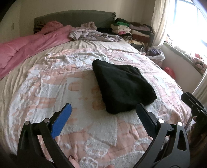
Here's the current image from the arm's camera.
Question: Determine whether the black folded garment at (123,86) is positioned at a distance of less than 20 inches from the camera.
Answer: Yes

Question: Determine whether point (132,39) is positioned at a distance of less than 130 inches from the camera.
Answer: Yes

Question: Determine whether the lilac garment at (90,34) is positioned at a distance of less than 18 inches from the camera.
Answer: No

